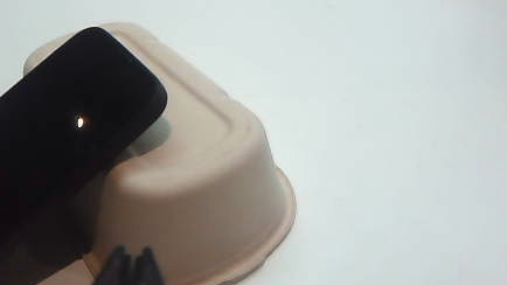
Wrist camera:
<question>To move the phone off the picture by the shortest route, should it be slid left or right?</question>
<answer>left</answer>
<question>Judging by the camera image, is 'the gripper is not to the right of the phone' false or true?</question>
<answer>false</answer>
